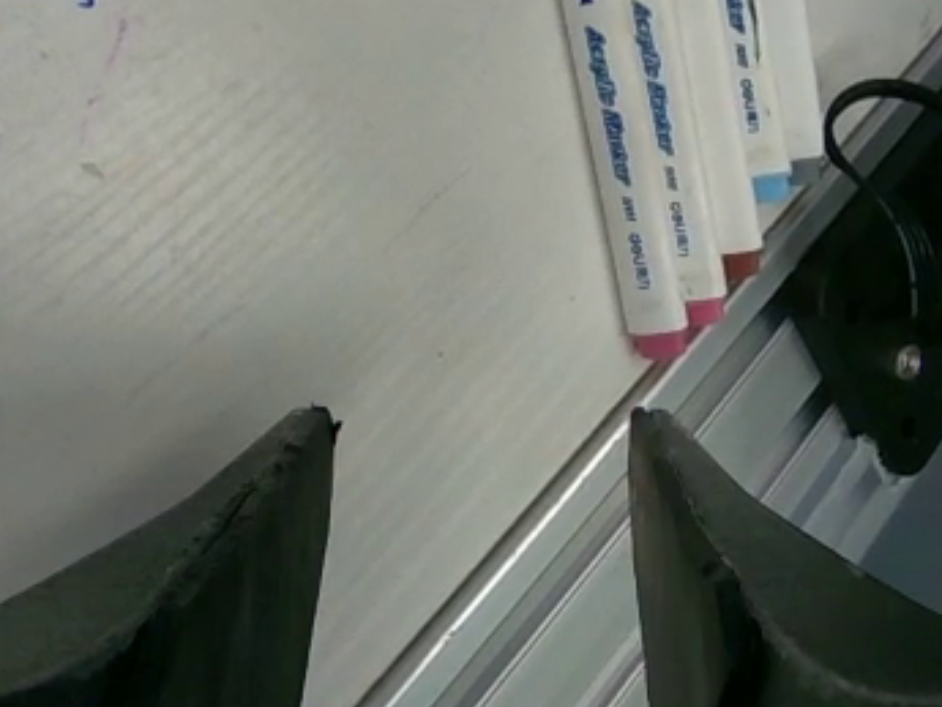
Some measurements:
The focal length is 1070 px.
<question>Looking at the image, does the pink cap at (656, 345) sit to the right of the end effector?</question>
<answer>yes</answer>
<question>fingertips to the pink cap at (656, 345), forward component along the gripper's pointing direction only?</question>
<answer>2.3 in</answer>
